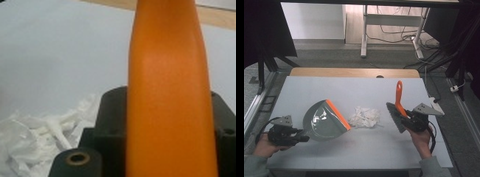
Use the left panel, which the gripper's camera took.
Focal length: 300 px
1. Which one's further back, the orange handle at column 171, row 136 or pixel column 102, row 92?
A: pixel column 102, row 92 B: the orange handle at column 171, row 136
A
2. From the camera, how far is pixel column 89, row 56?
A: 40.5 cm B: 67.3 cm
A
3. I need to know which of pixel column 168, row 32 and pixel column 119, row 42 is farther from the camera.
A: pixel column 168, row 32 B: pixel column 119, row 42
B
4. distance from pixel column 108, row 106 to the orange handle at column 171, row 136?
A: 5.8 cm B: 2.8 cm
B
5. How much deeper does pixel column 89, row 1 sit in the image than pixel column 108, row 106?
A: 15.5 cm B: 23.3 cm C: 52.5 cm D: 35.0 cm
C
